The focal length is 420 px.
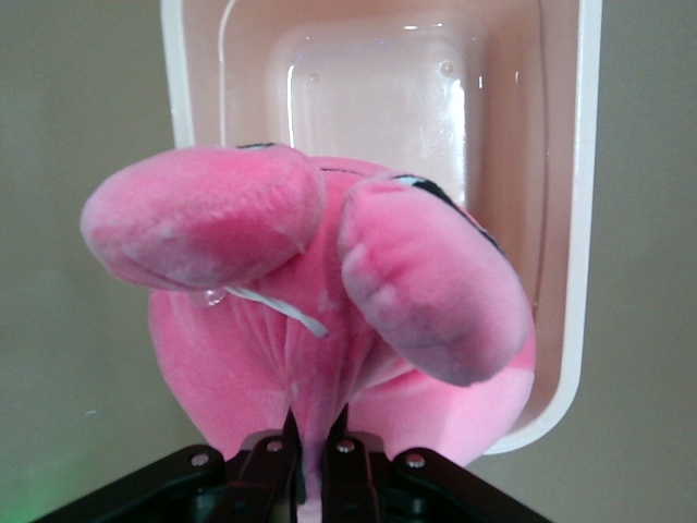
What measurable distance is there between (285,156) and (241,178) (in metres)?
0.02

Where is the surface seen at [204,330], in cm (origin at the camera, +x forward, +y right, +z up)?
(16.3, -5.7, -2.6)

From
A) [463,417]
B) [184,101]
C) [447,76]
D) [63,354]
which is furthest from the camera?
[63,354]

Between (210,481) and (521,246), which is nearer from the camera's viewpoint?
(210,481)

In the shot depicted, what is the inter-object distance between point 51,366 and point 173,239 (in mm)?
448

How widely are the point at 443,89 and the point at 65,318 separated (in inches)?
17.20

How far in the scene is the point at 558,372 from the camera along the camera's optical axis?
0.847 feet

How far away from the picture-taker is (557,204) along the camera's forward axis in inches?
9.99

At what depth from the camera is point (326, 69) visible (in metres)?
0.36

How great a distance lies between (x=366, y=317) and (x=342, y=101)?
28.1 cm

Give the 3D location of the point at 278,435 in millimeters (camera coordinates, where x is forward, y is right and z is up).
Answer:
(124, -22, -51)

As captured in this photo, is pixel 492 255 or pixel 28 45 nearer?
pixel 492 255

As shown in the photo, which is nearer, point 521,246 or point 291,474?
point 291,474

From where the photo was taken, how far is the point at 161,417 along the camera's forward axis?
454 millimetres

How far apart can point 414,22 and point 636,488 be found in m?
0.50

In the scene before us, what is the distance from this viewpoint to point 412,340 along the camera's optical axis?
0.12 meters

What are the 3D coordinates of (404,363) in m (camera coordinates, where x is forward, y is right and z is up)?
(0.139, 0.018, -0.033)

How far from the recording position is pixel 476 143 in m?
0.36

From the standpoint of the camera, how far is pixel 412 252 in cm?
12.1

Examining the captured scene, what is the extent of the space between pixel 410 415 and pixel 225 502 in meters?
0.07

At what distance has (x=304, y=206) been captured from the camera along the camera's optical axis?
12.9 cm

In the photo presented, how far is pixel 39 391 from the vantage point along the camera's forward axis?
0.46 meters

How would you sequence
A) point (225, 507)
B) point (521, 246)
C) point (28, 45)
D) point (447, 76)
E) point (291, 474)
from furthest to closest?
1. point (28, 45)
2. point (447, 76)
3. point (521, 246)
4. point (291, 474)
5. point (225, 507)
